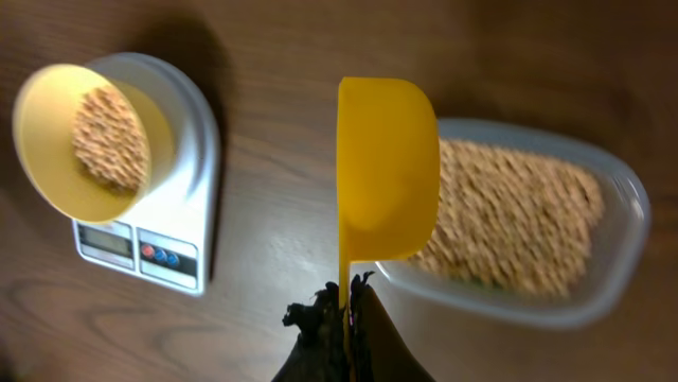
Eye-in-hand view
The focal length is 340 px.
* **the spot at pixel column 73, row 240 camera distance:** 38 centimetres
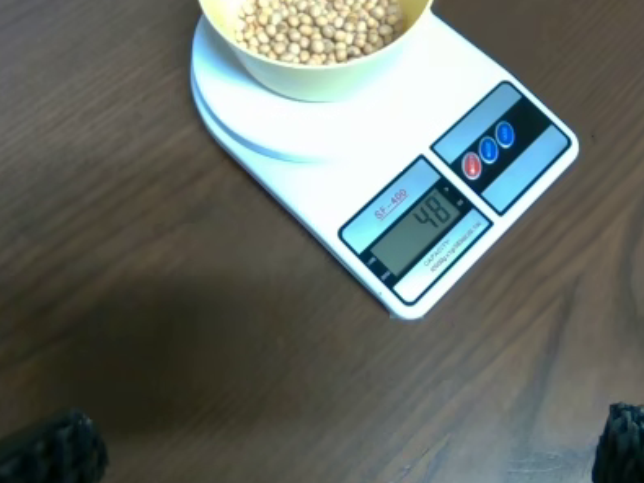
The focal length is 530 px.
* **the spot at pixel column 181, row 385 camera distance:** 27 centimetres
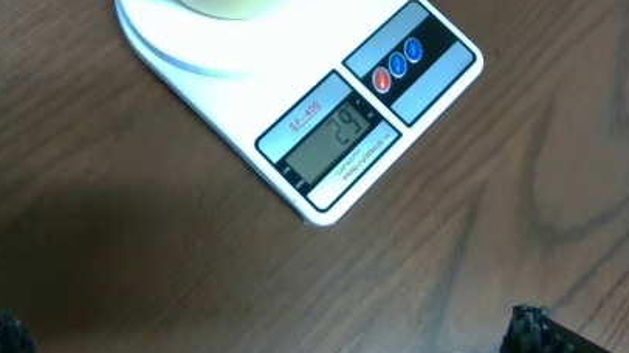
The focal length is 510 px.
* **the spot at pixel column 532, row 56 camera distance:** 34 centimetres
